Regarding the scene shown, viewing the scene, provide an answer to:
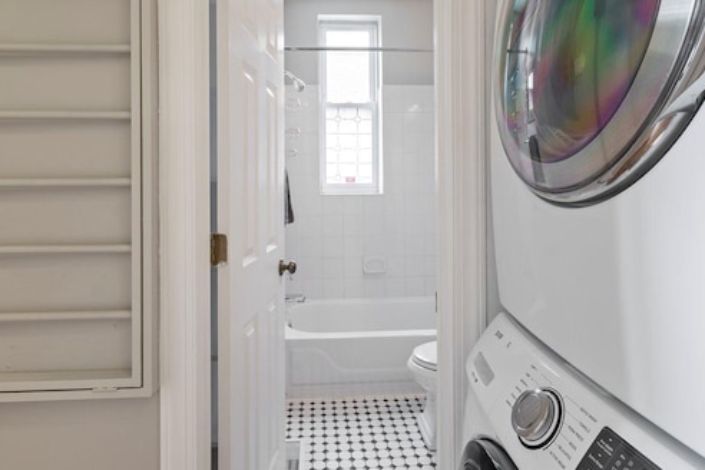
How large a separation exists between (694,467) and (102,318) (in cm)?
114

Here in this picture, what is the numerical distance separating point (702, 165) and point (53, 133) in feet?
4.13

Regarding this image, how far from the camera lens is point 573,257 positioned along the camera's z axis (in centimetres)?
68

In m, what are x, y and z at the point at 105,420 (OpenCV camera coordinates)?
(-0.61, 0.46, 1.20)

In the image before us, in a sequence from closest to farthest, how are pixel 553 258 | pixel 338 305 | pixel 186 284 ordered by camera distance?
pixel 553 258, pixel 186 284, pixel 338 305

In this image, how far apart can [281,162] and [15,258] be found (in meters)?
1.00

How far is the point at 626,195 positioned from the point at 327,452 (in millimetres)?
2005

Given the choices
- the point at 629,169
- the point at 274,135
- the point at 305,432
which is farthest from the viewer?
the point at 305,432

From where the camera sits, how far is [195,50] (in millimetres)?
1167

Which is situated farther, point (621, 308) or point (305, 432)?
point (305, 432)

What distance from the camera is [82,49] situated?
113 cm

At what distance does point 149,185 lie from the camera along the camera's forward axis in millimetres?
1130

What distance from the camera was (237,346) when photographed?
133 centimetres

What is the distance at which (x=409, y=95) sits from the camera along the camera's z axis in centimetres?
357

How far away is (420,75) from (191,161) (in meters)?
2.80

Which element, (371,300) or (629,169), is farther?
(371,300)

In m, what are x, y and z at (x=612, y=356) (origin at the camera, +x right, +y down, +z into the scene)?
(0.30, 0.14, 0.59)

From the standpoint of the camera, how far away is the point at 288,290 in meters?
3.51

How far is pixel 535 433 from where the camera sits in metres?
0.67

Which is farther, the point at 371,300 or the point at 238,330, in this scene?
the point at 371,300

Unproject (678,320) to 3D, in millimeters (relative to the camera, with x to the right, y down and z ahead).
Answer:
(314, 82, 493)

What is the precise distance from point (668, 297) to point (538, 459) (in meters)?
0.27

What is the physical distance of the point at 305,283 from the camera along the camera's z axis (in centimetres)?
352
